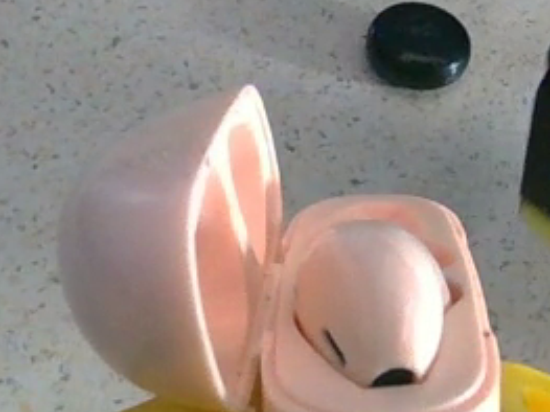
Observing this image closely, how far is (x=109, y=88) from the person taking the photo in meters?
0.36

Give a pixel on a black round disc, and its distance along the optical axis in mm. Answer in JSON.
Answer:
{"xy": [419, 44], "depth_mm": 361}

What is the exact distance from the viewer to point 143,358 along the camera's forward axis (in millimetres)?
67

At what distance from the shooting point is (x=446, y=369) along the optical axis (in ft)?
0.22

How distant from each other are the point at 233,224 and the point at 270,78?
29.3cm

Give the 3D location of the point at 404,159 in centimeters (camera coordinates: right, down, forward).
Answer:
(5.5, -2.0, 34.5)

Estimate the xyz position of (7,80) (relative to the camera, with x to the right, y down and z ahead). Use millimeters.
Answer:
(-112, -54, 354)

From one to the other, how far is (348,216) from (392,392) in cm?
2.6

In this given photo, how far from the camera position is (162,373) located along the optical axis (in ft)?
0.22

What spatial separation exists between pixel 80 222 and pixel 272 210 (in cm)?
3.2

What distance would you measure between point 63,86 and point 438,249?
297 millimetres

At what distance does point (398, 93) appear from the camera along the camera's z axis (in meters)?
0.37

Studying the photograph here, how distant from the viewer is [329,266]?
0.07m

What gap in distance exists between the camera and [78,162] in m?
0.33

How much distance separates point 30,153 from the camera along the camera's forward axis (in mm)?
333

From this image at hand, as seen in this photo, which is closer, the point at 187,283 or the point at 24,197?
the point at 187,283

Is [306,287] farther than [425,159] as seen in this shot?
No

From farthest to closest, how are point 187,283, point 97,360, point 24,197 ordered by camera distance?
point 24,197, point 97,360, point 187,283
